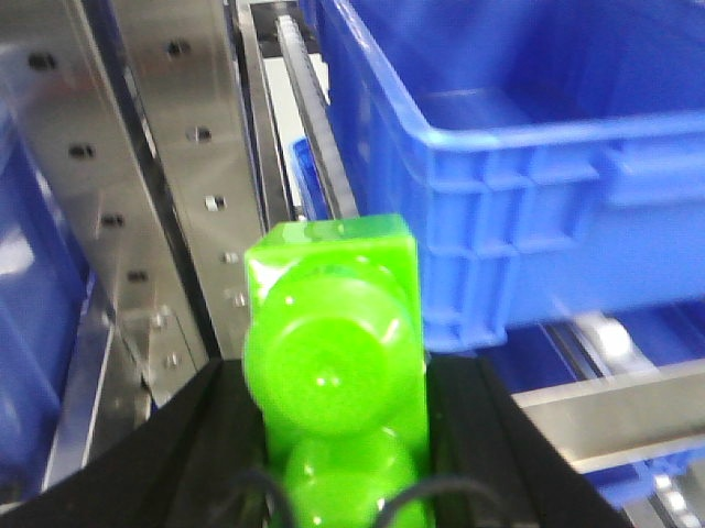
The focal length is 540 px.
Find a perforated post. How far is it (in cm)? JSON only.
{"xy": [165, 143], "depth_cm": 30.1}
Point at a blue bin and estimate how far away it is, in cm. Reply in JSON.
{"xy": [528, 176], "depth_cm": 30.4}
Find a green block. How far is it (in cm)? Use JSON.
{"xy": [329, 351], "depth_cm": 8.2}
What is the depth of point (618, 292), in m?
0.38
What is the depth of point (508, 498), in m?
0.07
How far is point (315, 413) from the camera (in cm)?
8.4
